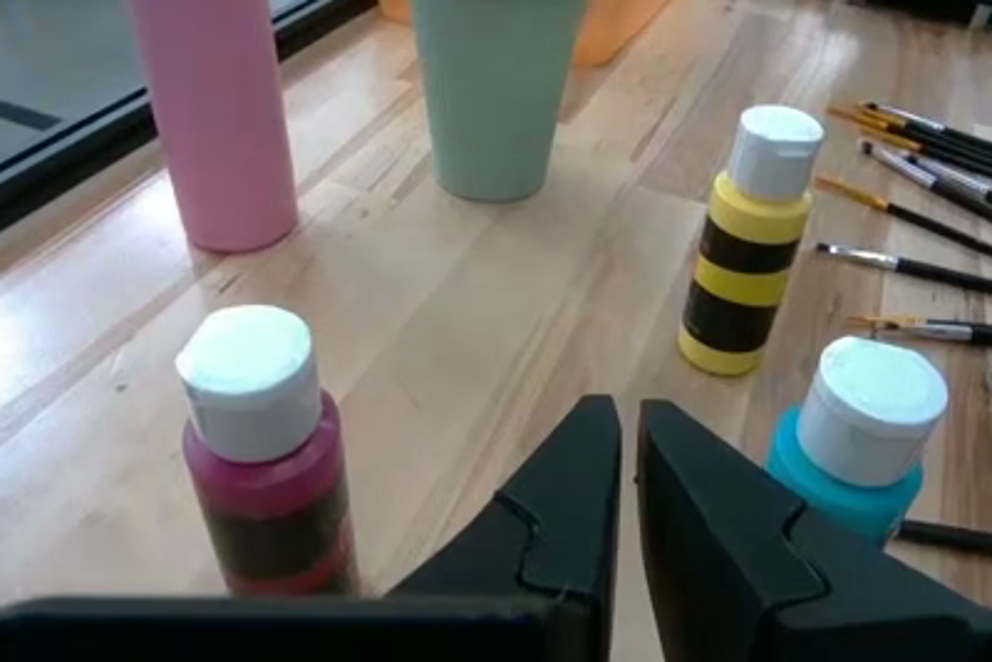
Suppose the yellow-and-black banded bottle at <752, 236> and the light green cup swapped positions. From the camera's view, which side of the yellow-and-black banded bottle at <752, 236> would the light green cup sit on, right or left?
A) left B) right
B)

Is the gripper's left side, from the camera's view, the side facing the yellow-and-black banded bottle at <752, 236>?
A) yes B) no
B)

In a frame centered on the light green cup with image x pointing right, is the x coordinate of the turquoise paint bottle at <844, 440> negative or positive?
A) positive B) negative
A)

